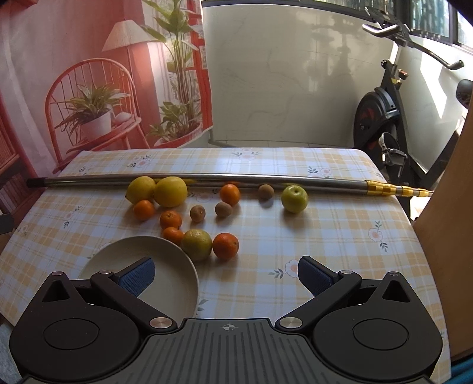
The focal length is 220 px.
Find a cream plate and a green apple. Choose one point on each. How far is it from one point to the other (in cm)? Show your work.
Cream plate: pixel (173, 292), depth ≈ 28.7 cm
Green apple: pixel (294, 199), depth ≈ 35.6 cm
Gap in the image plane ≈ 23.0 cm
Depth gap = 35.6 - 28.7 = 6.9 cm
Total distance = √(gap in the image plane² + depth gap²) = √(23.0² + 6.9²) = 24.0 cm
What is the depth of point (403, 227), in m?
0.33
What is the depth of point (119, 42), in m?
0.63
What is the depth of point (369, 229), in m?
0.34
